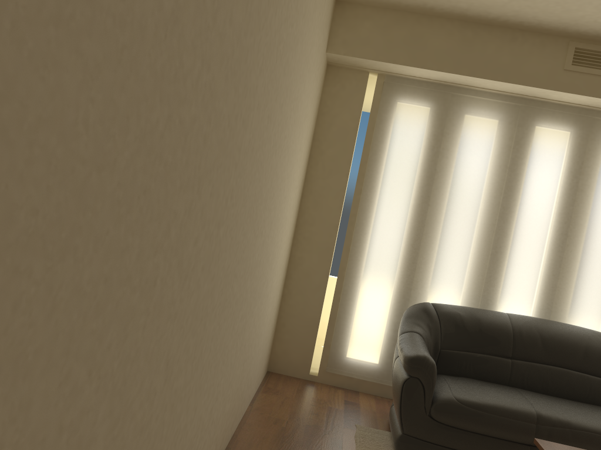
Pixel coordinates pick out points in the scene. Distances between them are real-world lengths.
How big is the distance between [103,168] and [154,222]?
0.30 meters

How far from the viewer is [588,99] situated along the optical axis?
388 centimetres

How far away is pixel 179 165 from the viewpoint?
1254 mm

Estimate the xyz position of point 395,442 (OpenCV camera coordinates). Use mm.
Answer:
(592, 1358, 3250)

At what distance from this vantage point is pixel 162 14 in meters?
1.00

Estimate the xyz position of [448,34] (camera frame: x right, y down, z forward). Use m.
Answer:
(1.10, -1.42, 3.89)

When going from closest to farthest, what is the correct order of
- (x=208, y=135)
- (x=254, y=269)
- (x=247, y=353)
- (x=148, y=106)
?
1. (x=148, y=106)
2. (x=208, y=135)
3. (x=254, y=269)
4. (x=247, y=353)

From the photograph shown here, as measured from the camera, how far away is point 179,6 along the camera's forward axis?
107 centimetres

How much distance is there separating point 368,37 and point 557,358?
8.95 feet

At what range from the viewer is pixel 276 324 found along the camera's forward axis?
14.1 feet

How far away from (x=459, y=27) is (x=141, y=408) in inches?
141

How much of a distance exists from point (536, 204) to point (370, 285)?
146 cm

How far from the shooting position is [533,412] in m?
3.17

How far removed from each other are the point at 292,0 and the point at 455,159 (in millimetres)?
2346

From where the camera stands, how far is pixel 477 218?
416cm

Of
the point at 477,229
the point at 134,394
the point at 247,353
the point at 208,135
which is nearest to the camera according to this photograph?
the point at 134,394

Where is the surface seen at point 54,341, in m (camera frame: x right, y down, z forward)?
(-0.40, 0.19, 0.84)

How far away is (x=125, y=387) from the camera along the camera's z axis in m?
1.19

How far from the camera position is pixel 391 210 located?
4.23 metres

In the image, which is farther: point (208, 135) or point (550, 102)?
point (550, 102)

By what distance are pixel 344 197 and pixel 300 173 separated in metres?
0.57

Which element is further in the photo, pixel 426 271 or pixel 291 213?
pixel 426 271

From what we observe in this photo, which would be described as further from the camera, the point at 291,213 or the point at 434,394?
the point at 291,213
